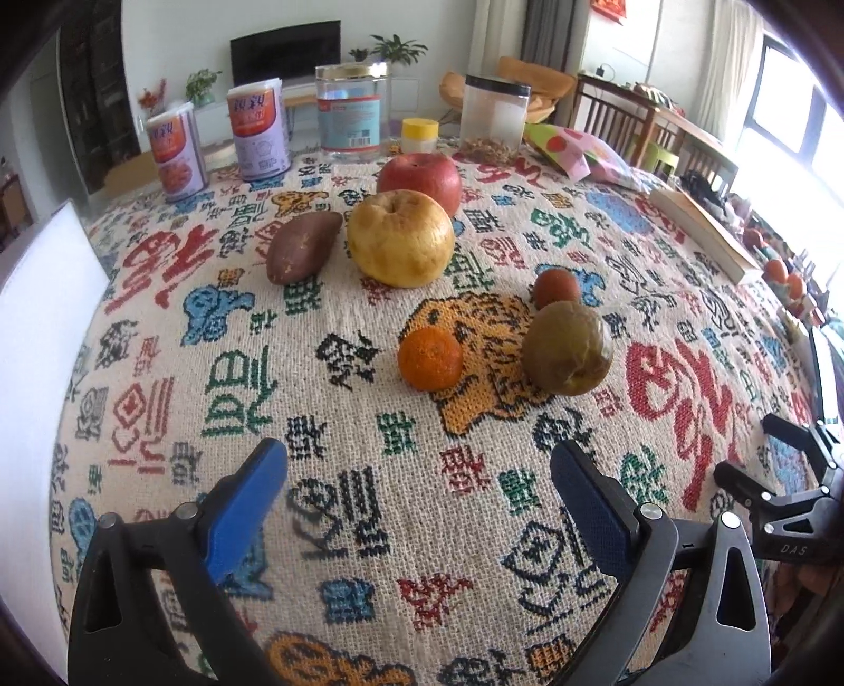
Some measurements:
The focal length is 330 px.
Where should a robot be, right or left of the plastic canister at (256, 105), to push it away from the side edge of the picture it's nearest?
left

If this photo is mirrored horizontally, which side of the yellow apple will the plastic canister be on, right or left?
right

